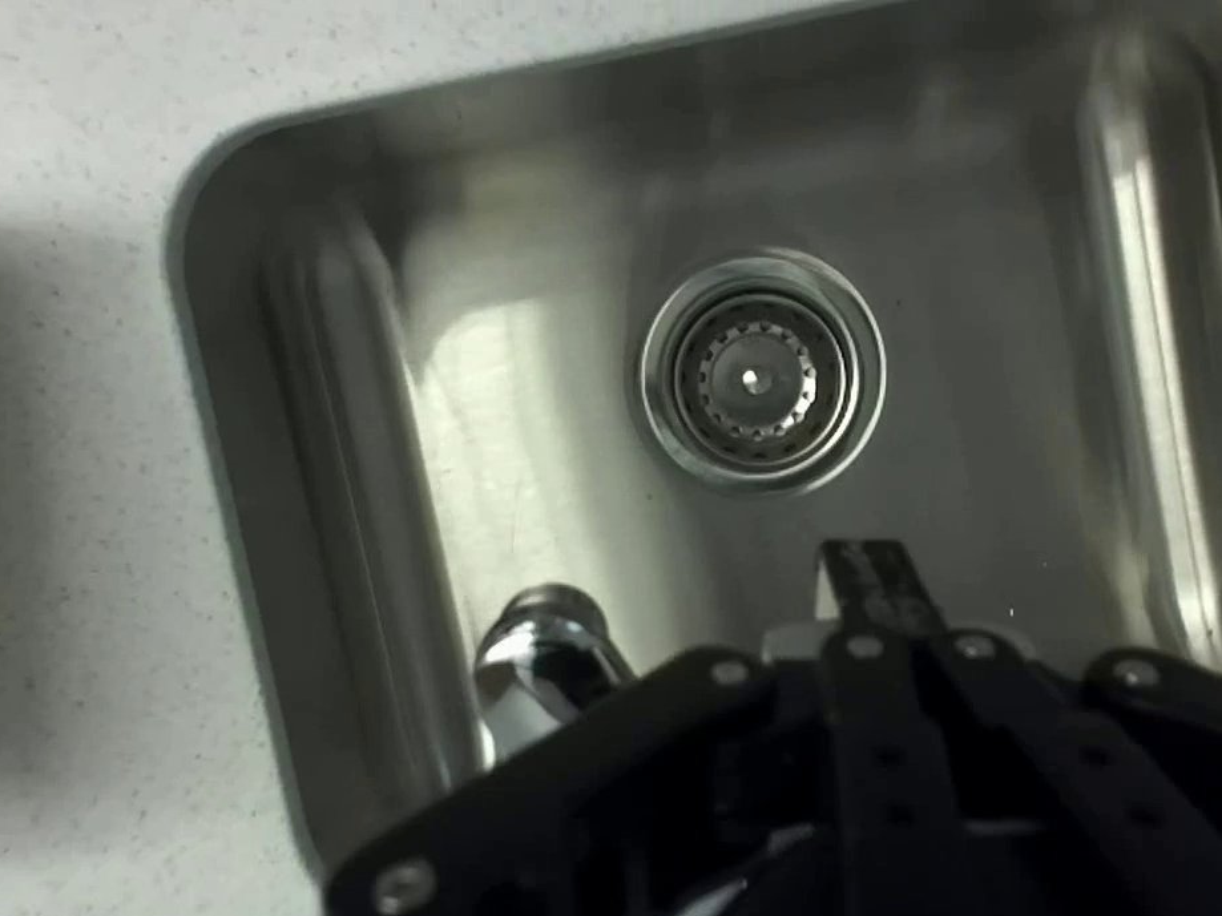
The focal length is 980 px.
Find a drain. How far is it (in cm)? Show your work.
Position in the image: (759, 363)
Edges: (641, 385), (880, 359)
Apparent size = √((880 - 641)² + (385 - 359)²) = 240 px
True size ≈ 11.5 cm
Depth = focal length × true size / apparent size = 980 × 11.5 / 240 = 47.0 cm
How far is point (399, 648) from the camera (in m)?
0.437
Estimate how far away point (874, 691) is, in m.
0.116
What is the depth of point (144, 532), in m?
0.314
